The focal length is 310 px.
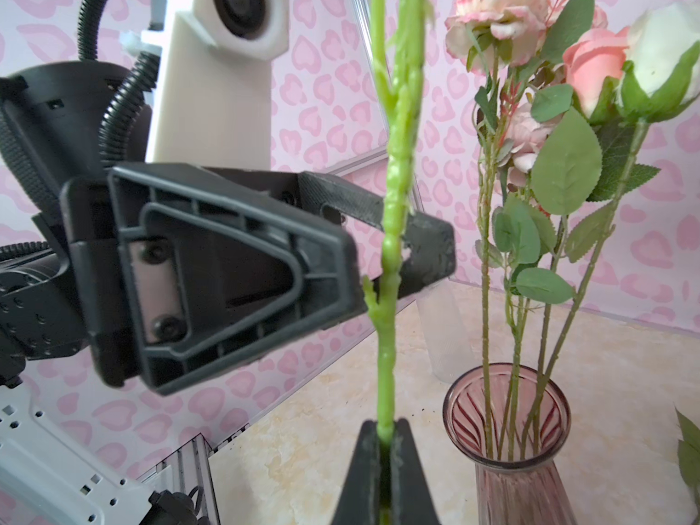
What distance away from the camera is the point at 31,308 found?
0.189 metres

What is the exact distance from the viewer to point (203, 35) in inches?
4.53

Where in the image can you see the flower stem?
[384,356]

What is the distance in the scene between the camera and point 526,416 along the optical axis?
0.838ft

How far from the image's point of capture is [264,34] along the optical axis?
0.412 feet

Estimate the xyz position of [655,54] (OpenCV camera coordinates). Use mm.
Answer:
(181, -116, 164)

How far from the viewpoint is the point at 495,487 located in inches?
9.48

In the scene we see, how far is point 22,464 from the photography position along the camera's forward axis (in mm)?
334

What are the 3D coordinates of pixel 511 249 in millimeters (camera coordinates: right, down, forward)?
(132, -10, 239)

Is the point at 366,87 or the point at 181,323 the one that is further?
the point at 366,87

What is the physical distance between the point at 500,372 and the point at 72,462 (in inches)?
17.77

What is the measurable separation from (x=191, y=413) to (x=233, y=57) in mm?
759

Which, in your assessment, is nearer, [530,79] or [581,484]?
[530,79]

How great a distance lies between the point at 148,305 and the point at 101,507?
0.403 m

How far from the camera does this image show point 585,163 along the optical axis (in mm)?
204

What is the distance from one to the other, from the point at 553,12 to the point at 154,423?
875 mm

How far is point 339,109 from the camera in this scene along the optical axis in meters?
0.787

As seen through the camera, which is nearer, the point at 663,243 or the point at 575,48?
the point at 575,48
